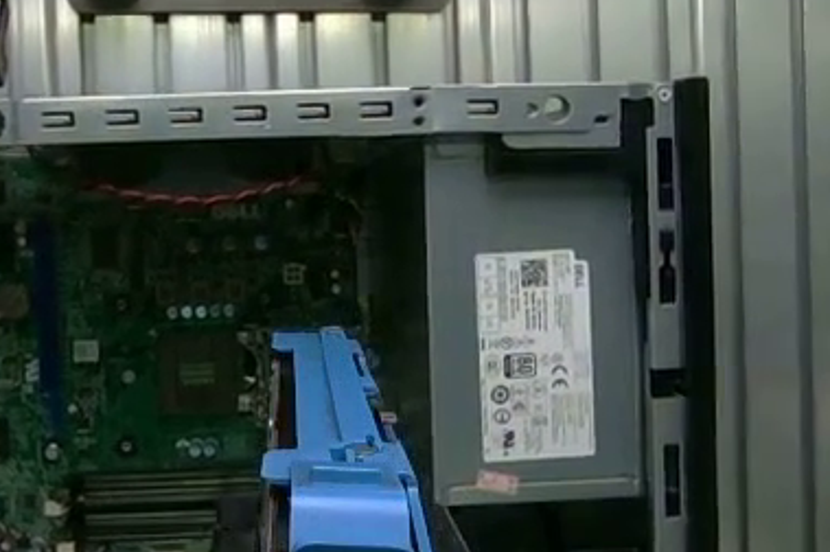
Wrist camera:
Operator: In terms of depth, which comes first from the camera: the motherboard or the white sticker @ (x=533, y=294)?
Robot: white sticker
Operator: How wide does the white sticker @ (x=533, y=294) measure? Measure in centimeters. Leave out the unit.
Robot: 4.1
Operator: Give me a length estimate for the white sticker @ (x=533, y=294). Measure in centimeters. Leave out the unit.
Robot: 7.7
